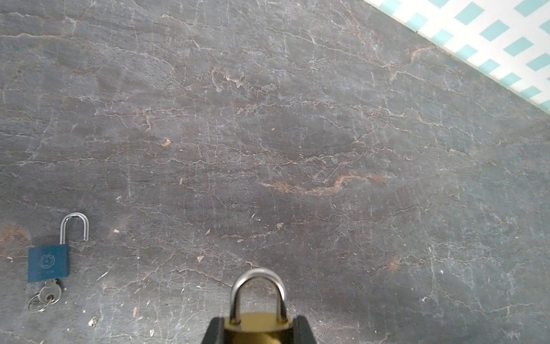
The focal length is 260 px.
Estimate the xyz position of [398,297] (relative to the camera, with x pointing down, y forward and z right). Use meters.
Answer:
(0.138, 0.308, 0.144)

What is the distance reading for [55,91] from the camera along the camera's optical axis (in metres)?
0.227

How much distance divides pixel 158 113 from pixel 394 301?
1.078 ft

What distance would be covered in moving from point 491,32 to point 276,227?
20.62 inches

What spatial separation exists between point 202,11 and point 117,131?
17.6 cm

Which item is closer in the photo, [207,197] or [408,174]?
[207,197]

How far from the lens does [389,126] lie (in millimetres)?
383

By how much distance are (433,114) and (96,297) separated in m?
0.491

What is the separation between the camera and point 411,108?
412 mm

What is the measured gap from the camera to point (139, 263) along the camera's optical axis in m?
0.214

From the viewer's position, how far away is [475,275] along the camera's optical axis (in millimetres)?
366

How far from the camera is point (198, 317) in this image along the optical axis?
22.0 cm

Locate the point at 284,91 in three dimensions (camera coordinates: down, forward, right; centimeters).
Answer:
(-9.3, 32.9, 1.0)

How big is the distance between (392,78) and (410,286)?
279 millimetres

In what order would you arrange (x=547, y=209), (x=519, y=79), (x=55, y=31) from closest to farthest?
(x=55, y=31) < (x=547, y=209) < (x=519, y=79)

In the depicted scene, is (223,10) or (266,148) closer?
(266,148)

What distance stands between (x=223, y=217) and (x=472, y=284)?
345 millimetres

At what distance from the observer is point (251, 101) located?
0.307 m

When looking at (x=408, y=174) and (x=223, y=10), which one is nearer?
(x=223, y=10)

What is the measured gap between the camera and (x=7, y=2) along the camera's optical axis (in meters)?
0.233

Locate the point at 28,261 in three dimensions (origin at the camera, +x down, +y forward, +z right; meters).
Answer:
(0.063, 0.177, -0.187)

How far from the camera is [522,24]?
48.1cm

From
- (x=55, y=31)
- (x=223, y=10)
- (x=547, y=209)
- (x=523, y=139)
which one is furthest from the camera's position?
(x=523, y=139)
